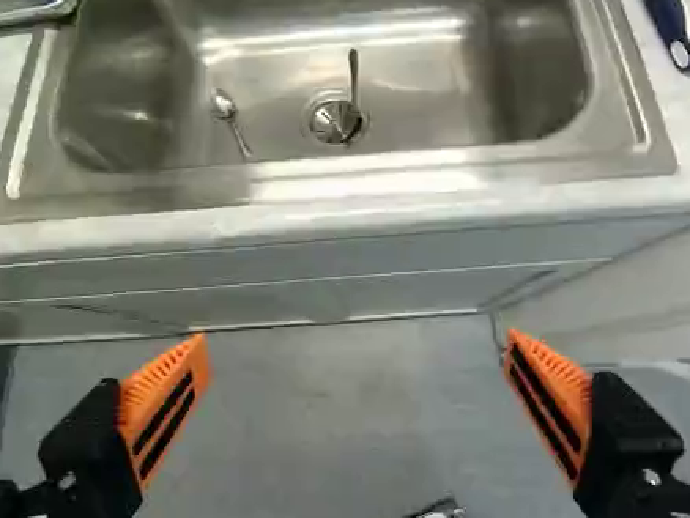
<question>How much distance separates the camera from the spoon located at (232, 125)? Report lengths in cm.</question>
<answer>59.4 cm</answer>
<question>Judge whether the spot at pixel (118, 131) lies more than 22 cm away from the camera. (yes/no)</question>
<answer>yes</answer>
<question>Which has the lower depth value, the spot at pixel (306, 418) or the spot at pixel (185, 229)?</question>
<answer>the spot at pixel (185, 229)</answer>
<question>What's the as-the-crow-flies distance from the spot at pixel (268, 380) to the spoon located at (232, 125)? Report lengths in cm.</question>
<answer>79.4 cm</answer>
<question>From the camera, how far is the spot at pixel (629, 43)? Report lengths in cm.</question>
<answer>33.8 cm</answer>
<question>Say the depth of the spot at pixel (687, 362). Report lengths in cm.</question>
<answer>44.0 cm</answer>
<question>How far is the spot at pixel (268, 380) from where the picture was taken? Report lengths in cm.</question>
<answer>114.0 cm</answer>
